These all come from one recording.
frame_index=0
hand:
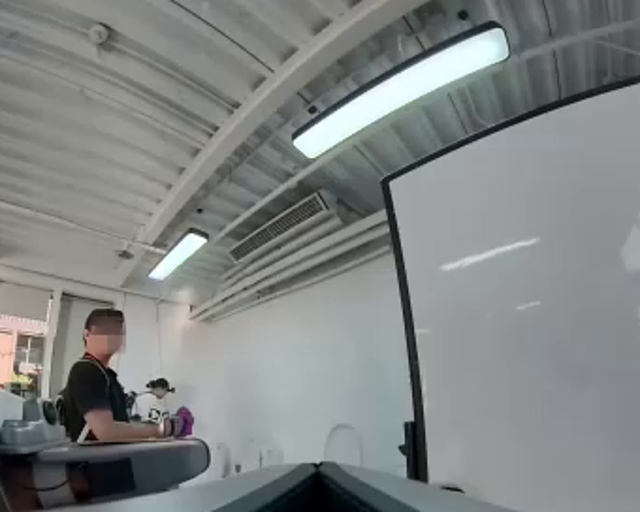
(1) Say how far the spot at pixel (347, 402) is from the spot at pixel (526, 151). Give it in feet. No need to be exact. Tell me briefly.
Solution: It's about 8 feet.
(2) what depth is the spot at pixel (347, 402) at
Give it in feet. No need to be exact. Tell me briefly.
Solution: 8 feet or so.
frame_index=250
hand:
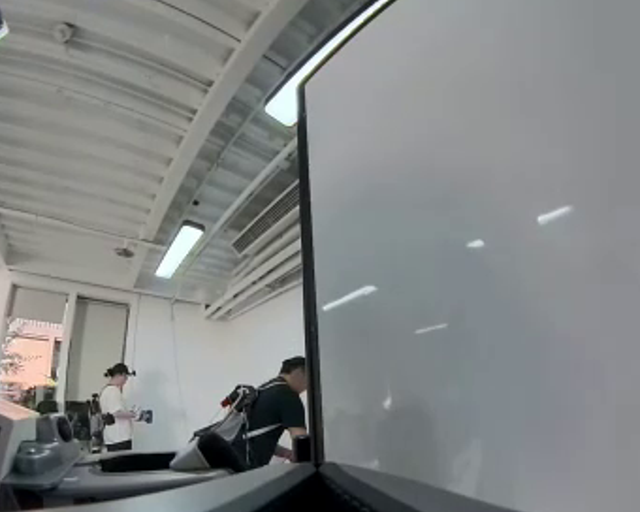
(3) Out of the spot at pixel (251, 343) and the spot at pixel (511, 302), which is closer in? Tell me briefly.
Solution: I'd say the spot at pixel (511, 302).
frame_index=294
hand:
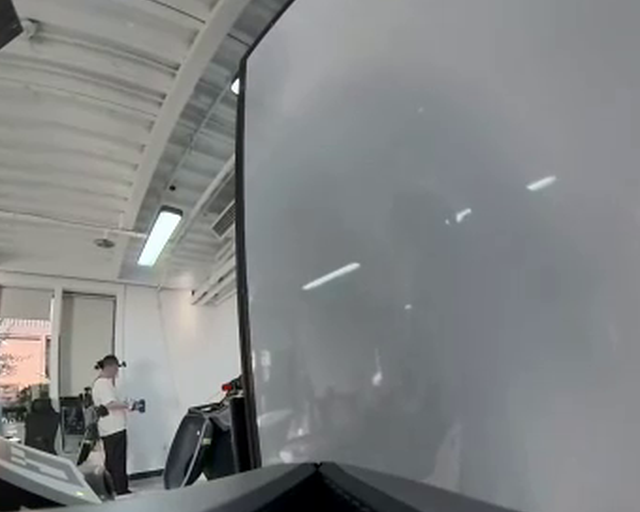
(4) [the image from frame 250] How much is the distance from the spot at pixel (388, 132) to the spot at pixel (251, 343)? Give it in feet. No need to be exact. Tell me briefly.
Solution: About 12 feet.
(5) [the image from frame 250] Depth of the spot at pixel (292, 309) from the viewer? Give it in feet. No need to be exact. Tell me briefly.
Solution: Roughly 10 feet from the viewpoint.
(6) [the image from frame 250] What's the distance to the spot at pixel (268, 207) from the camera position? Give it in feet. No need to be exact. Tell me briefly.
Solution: Approximately 8 feet.
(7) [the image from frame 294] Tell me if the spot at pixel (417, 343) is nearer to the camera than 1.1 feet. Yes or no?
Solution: Yes
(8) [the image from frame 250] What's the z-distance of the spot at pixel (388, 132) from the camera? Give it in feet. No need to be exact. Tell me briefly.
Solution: 1 foot.
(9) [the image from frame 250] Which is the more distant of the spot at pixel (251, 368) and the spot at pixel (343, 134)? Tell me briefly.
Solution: The spot at pixel (251, 368) lies farther out.
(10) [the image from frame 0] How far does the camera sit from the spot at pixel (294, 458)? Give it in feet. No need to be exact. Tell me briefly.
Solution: Its depth is about 8 feet.
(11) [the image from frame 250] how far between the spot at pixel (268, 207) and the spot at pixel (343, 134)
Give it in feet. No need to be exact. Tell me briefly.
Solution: Approximately 7 feet.
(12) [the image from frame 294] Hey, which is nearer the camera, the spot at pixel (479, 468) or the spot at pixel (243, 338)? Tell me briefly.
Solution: Closer: the spot at pixel (479, 468)
